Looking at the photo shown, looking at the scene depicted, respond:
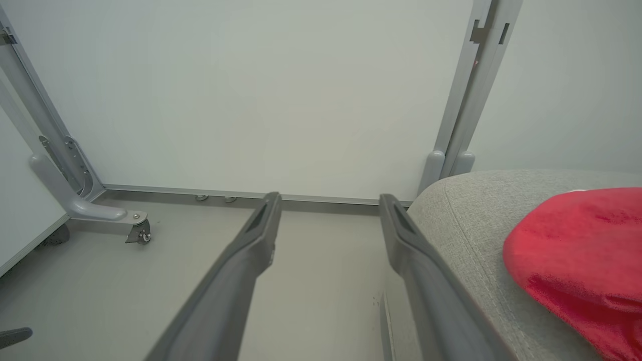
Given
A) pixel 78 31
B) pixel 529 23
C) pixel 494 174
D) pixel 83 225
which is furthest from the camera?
pixel 83 225

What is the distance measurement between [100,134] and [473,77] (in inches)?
35.70

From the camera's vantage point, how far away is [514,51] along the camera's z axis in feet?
1.48

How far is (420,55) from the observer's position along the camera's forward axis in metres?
0.47

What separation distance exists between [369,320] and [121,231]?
0.70 metres

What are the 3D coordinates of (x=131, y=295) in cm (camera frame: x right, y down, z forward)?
(-41.6, 25.8, 53.1)

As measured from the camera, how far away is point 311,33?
464mm

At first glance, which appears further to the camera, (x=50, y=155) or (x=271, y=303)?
(x=50, y=155)

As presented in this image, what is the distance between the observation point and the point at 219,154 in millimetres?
638

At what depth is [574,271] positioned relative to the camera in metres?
0.14

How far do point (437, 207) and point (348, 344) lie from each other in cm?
32.5

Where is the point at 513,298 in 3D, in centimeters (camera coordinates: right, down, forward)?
(14.9, 9.2, 18.5)

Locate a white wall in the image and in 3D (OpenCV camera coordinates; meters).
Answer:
[251, 100], at (-0.152, -0.175, 0.550)

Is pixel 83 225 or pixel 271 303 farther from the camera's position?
pixel 83 225

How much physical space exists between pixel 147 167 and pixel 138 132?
109 mm

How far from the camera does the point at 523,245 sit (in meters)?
0.18

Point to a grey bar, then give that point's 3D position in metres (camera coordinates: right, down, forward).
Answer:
(80, 206), at (-0.617, 0.071, 0.614)

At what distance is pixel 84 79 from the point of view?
0.55m

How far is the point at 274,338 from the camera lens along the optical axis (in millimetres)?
463
